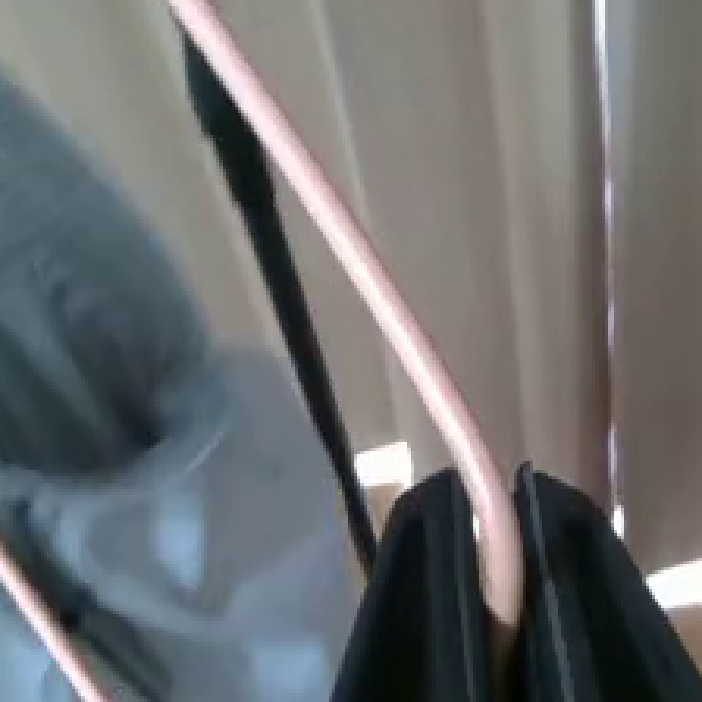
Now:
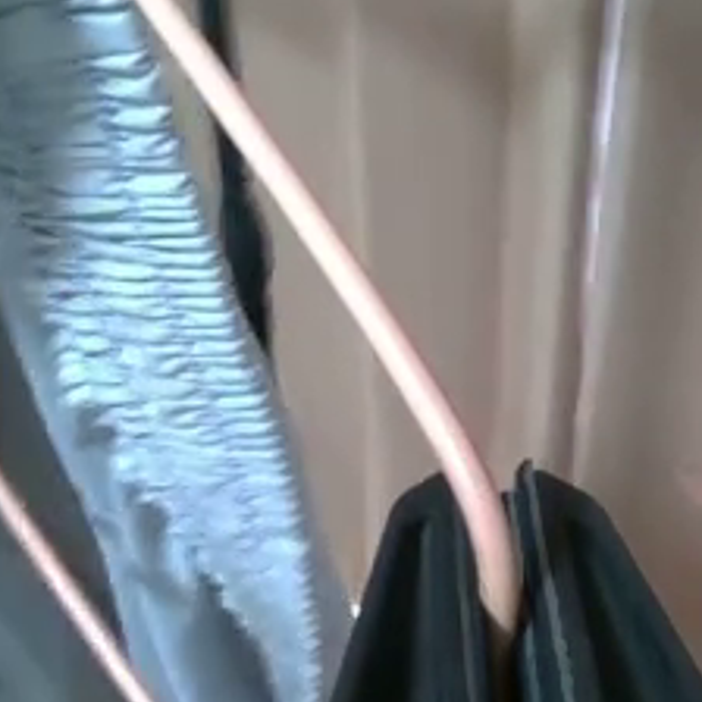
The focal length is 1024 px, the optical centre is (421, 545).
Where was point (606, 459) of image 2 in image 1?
[648, 241]
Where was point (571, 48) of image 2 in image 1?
out of view
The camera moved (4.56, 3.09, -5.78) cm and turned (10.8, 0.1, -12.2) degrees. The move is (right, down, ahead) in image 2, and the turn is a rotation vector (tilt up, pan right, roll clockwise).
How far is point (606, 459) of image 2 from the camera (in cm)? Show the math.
In image 1: (648, 241)
Lens distortion: small
Corrected for the turn = (648, 241) rotated by (-10.8, -0.1, 12.2) degrees = (676, 493)
Disparity in x = 676 - 606 = 70 px
Pixels from centre = 676 - 421 = 255 px
Depth = (focal length * move right - pixels from centre * move ahead) / disparity = (1024 * 4.56 - 255 * (-5.78)) / 70 = (4669.44 - (-1473.9)) / 70 = 6143.34 / 70 = 87.8 cm
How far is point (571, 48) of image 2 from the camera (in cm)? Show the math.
In image 1: out of view, so can't triangulate
Depth ≈ 66.2 cm
